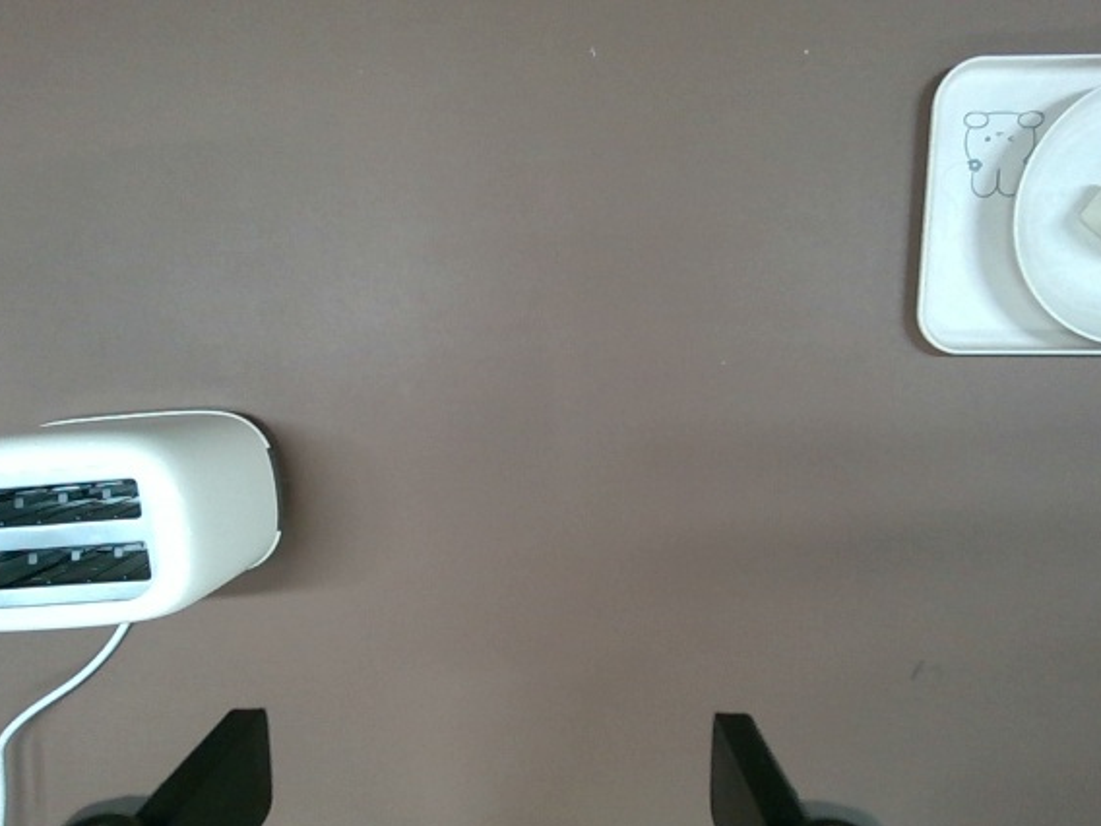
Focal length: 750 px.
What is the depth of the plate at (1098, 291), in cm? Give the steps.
True size: about 17.6 cm
Edges: (1082, 97), (1082, 334)
Size in pixels = 334 - 97 = 237 px
Distance = focal length * true size / size in pixels = 750 * 17.6 / 237 = 55.7 cm
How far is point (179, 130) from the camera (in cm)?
59.1
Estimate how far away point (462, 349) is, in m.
0.61
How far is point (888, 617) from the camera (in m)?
0.64
